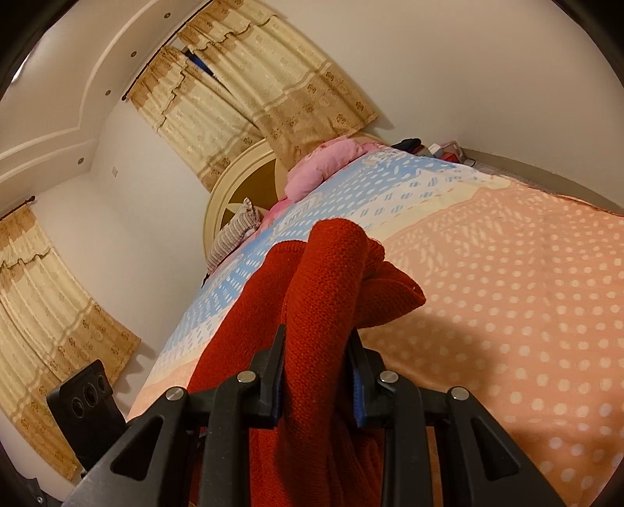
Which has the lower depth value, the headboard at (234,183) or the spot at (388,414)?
spot at (388,414)
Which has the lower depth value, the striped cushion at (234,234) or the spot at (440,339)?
spot at (440,339)
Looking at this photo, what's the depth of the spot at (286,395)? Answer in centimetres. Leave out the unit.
8.2
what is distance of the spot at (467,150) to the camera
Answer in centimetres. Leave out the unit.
148.9
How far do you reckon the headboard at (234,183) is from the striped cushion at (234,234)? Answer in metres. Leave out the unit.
0.446
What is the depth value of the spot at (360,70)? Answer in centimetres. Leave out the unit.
135.5
